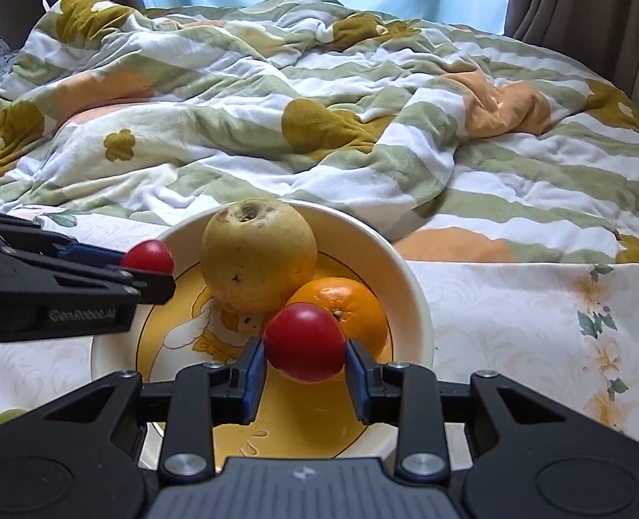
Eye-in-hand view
**Give me the depth of point 483,139. Give it in millimetres. Roughly is fine.**
649

**Can you tell how far point 103,50 is from the camera, in millimetres? Roughly is fine.**
731

**Can the camera see the bigger red tomato right now? Yes or no?**
Yes.

**Point to a flowery cloth. If it isn't there, say "N/A".**
541,319

